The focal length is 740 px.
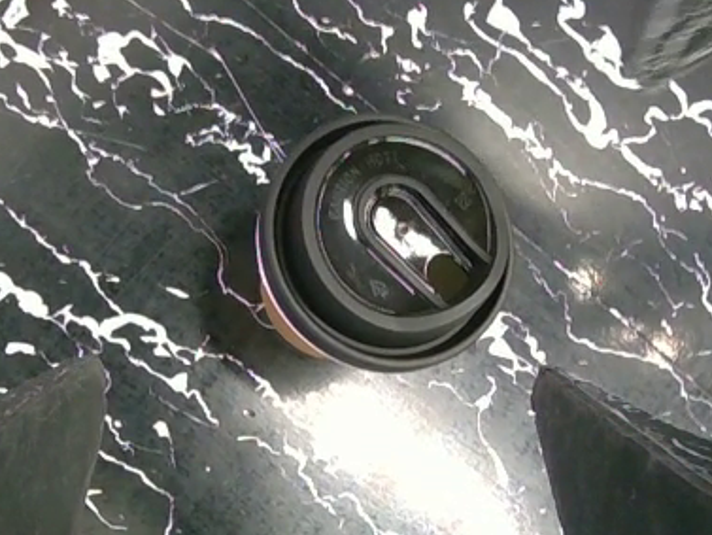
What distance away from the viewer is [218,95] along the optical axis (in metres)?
0.347

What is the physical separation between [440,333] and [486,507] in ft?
0.448

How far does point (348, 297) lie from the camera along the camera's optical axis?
226 mm

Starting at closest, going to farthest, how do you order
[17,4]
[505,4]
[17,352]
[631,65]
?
[631,65], [17,352], [17,4], [505,4]

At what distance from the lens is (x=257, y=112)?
1.150 ft

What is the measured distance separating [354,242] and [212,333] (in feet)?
0.385

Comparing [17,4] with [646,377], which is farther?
[646,377]

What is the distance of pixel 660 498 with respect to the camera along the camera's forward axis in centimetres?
9.5

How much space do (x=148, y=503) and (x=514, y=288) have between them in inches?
7.75

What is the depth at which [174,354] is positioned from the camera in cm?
31.8

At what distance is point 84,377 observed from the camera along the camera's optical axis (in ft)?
0.439

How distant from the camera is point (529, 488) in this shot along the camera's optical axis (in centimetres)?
34.5

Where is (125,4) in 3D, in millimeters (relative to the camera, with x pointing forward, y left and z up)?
(346, 109, 124)

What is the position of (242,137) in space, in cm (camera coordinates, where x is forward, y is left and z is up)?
(34.6, 5.3, 6.1)

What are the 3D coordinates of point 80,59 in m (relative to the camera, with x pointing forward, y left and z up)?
(0.335, 0.126, 0.095)

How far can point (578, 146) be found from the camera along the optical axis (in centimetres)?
39.0

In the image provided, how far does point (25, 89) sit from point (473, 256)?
218mm

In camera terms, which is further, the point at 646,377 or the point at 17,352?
the point at 646,377

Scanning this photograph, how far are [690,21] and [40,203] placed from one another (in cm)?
25.9

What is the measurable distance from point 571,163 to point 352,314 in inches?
8.16

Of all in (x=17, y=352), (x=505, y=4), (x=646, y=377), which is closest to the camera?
(x=17, y=352)

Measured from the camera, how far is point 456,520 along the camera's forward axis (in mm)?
333
